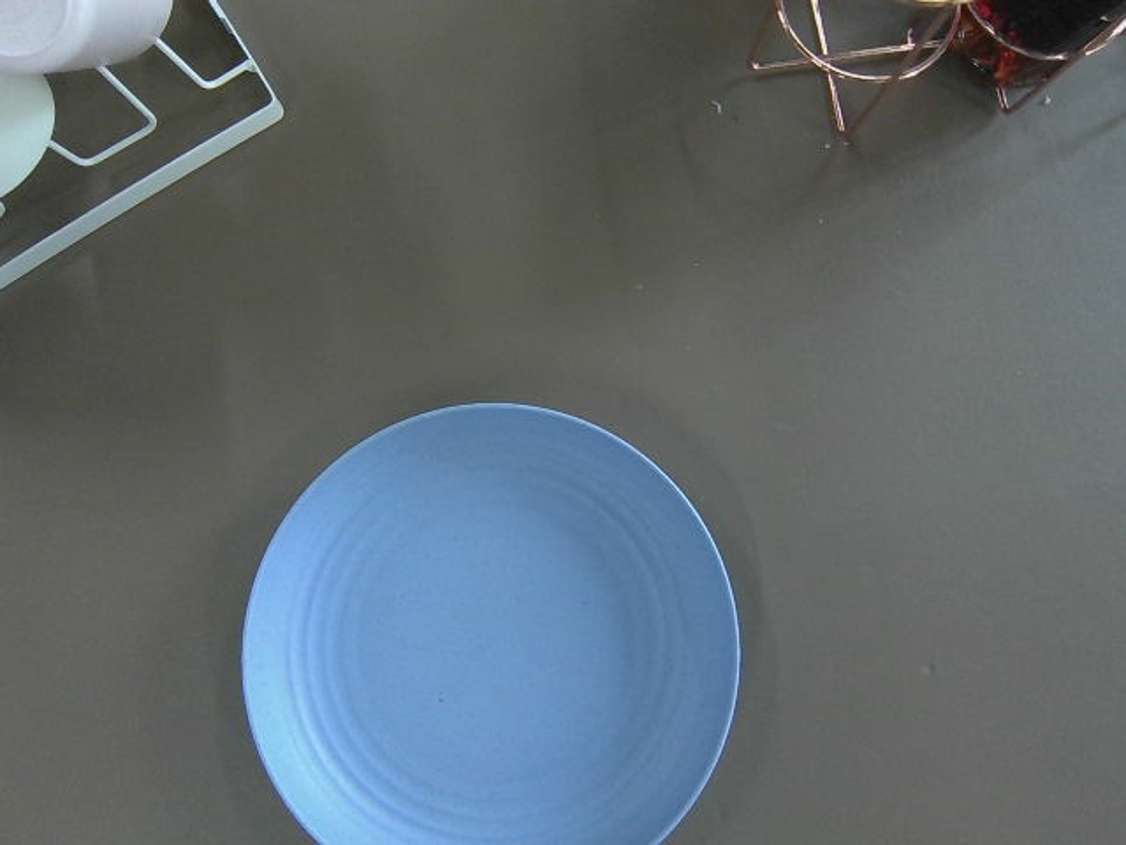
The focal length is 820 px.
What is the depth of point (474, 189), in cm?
42.1
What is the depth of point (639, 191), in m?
0.42
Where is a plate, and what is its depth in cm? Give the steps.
Location: (489, 638)
Endpoints: (245, 624), (736, 624)
Apparent span = 736 - 245 = 491 px
Physical span ≈ 22.4 cm
Depth = focal length * physical span / apparent span = 820 * 22.4 / 491 = 37.4 cm
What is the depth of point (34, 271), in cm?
41.2
